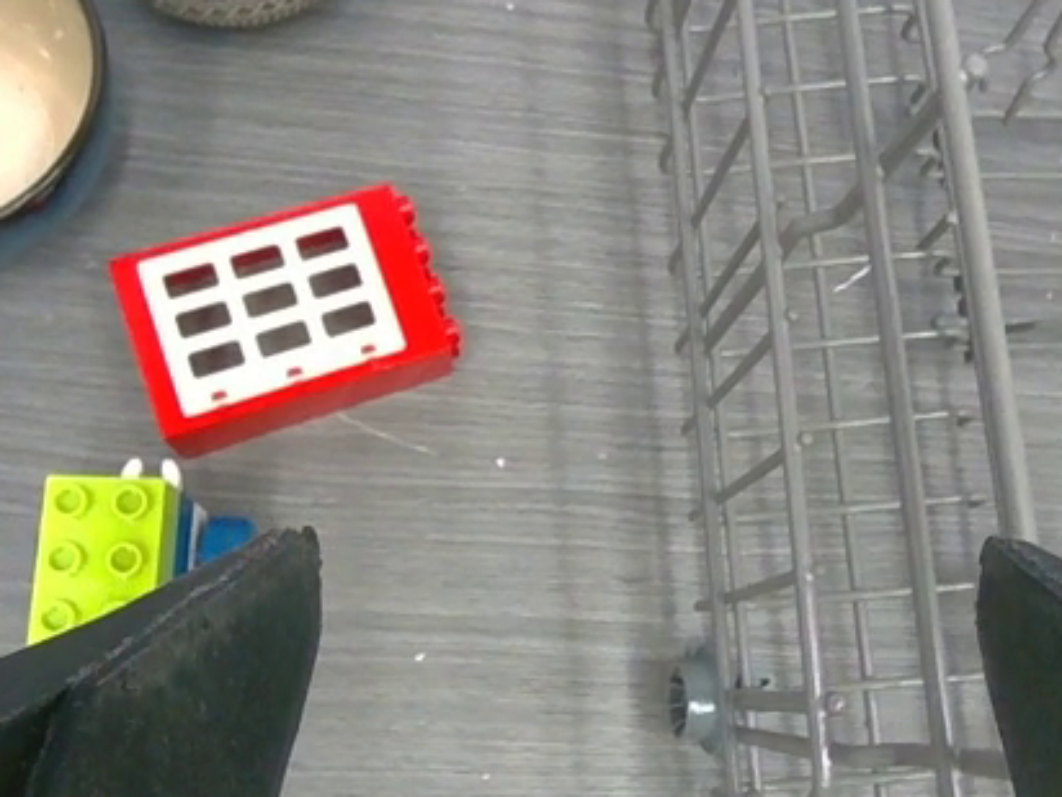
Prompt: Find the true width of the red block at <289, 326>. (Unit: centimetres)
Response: 6.7 cm

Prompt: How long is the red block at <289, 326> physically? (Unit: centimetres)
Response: 9.7 cm

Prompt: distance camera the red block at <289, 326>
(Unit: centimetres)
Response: 36.4 cm

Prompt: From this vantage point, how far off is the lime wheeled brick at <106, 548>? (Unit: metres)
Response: 0.305 m

